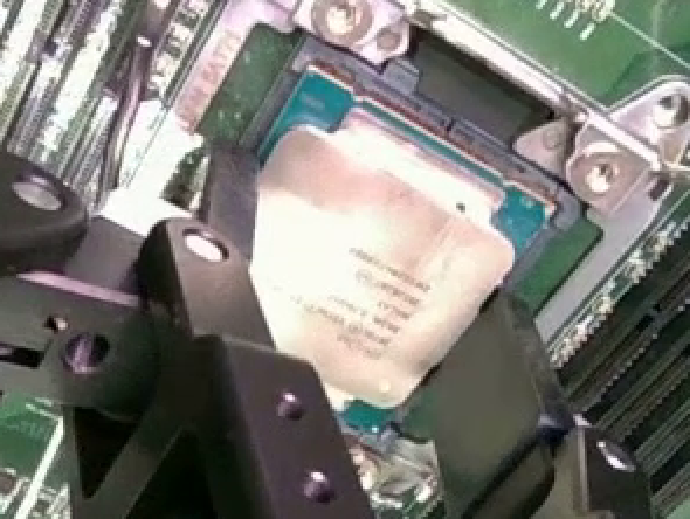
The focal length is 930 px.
Q1. How far would I have to move to get from the spot at (679, 195) to the spot at (15, 330) in a straight line? Use cm. Number only.
A1. 10.7

Q2. Depth-wise, the spot at (309, 307) or the spot at (15, 330): which comes first?
A2. spot at (15, 330)

Q3. Which is nearest the camera out of the spot at (64, 241) and the spot at (604, 38)?
A3. spot at (64, 241)

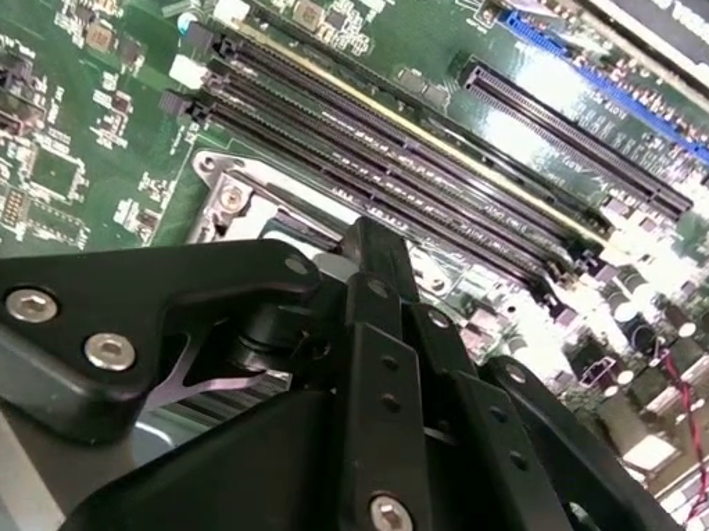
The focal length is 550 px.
Q4. How far would I have to move to get from the spot at (564, 0) to the spot at (160, 513) in a straight line? Use cm. Number only.
A4. 10.5

Q5. Which is nearest the camera out of the spot at (160, 513) and the spot at (568, 56)?
A5. spot at (160, 513)

